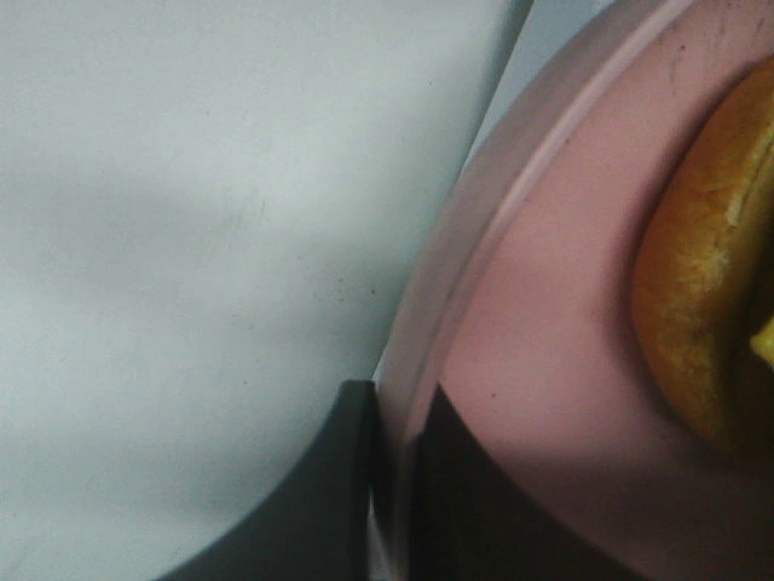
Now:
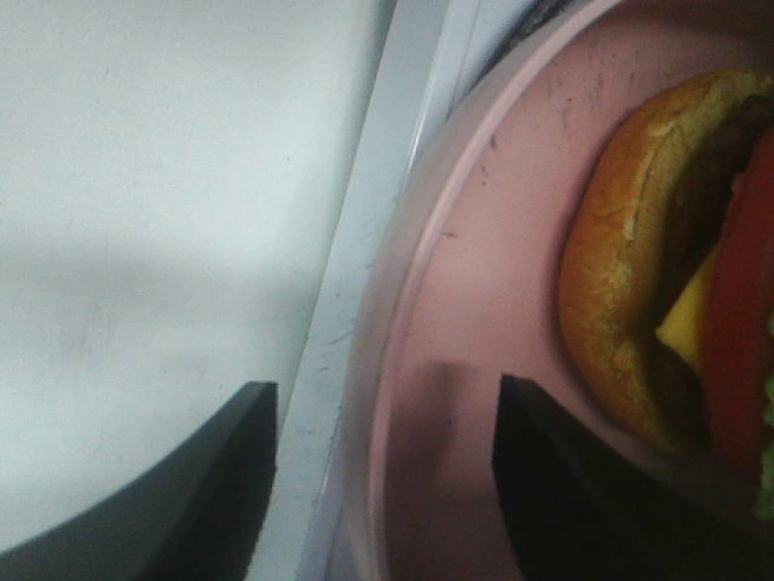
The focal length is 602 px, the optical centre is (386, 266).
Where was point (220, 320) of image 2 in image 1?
[351, 218]
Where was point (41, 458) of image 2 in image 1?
[195, 312]
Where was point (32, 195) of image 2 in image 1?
[219, 79]
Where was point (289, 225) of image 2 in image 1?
[420, 141]
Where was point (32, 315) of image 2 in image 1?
[204, 186]
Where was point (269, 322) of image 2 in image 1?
[390, 227]
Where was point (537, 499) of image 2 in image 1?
on the gripper
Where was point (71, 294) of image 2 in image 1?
[237, 173]
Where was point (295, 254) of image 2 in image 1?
[421, 168]
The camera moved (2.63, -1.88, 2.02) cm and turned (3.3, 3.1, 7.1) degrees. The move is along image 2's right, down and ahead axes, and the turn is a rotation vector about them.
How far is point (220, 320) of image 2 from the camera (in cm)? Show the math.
In image 1: (351, 218)
Lens distortion: small
With the camera's turn undone = (351, 218) rotated by (-3.3, -3.1, -7.1) degrees = (315, 259)
Parallax in x = 315 − 220 = 95 px
Pixels from centre = 315 − 386 = -71 px
Depth = (focal length × move right − pixels from centre × move ahead) / parallax = (602 × 2.63 − (-71) × 2.02) / 95 = (1583.26 − (-143.42)) / 95 = 1726.68 / 95 = 18.2 cm
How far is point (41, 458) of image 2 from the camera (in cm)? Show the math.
In image 1: (195, 312)
Lens distortion: small
With the camera's turn undone = (195, 312) rotated by (-3.3, -3.1, -7.1) degrees = (167, 374)
Parallax in x = 167 − 41 = 126 px
Pixels from centre = 167 − 386 = -219 px
Depth = (focal length × move right − pixels from centre × move ahead) / parallax = (602 × 2.63 − (-219) × 2.02) / 126 = (1583.26 − (-442.38)) / 126 = 2025.64 / 126 = 16.1 cm
